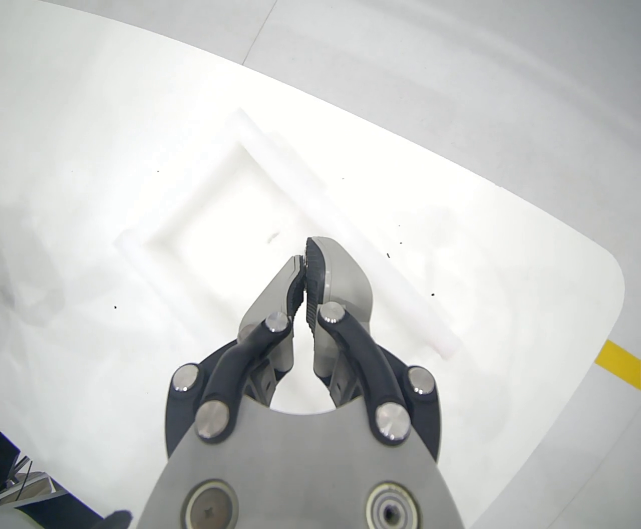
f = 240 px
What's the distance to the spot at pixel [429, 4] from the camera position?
765 mm
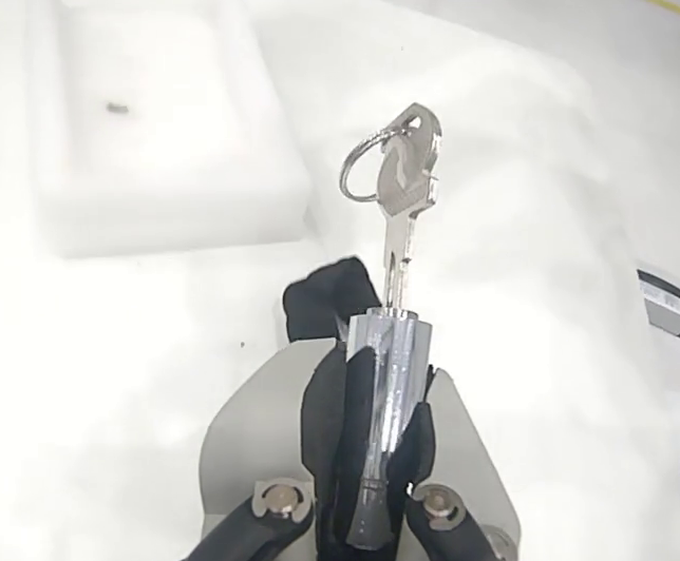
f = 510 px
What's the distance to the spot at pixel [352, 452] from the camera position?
100 mm
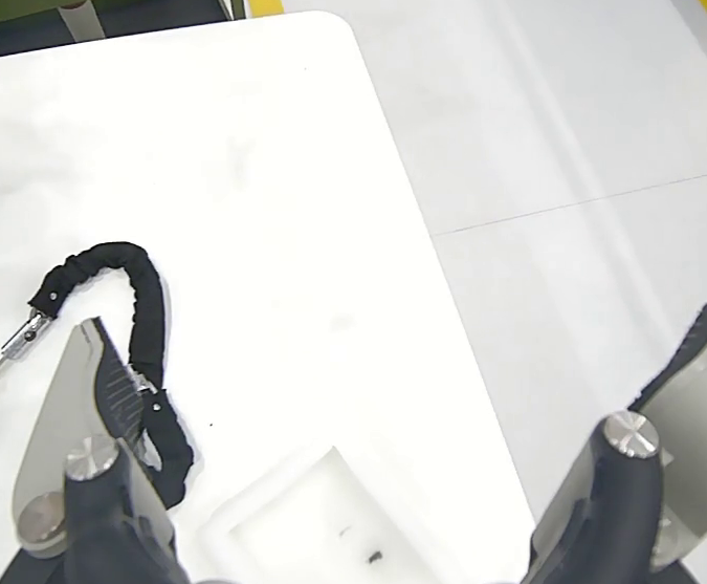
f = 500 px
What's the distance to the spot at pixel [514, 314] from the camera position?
1215 mm
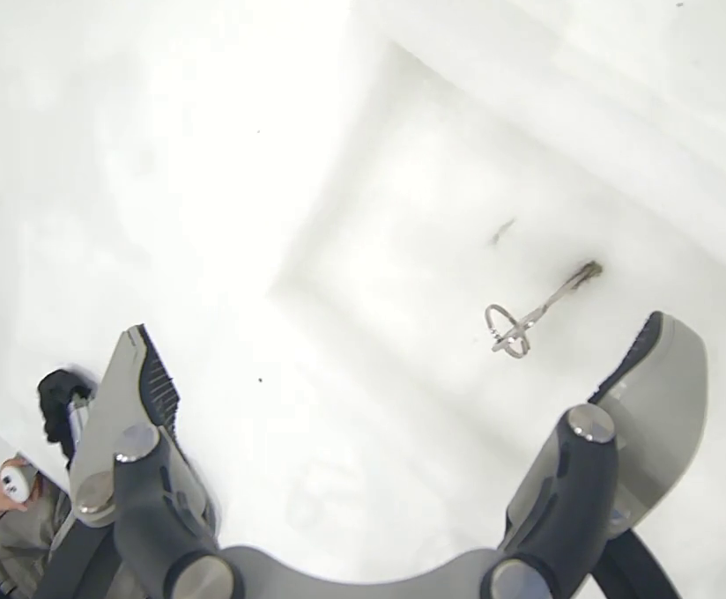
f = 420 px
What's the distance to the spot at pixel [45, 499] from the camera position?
793 mm
